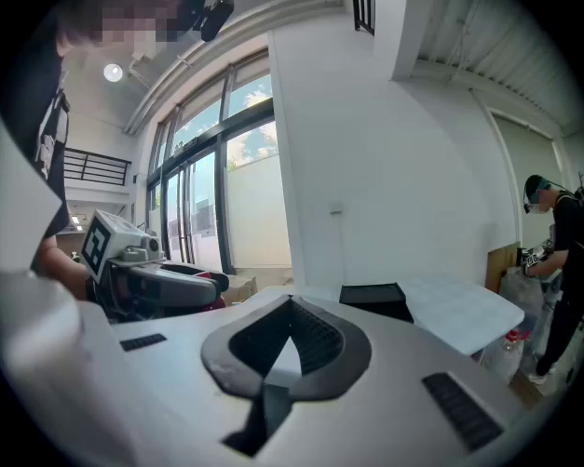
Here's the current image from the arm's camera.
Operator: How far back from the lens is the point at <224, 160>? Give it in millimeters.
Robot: 1639 millimeters
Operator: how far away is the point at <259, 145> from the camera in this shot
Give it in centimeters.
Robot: 149.9 centimeters
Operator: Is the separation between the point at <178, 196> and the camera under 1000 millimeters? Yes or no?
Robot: no
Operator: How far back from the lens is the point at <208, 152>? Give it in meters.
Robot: 1.728 meters
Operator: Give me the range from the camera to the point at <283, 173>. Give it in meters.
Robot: 1.060 meters
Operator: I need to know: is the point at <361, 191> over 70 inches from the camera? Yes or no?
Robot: no
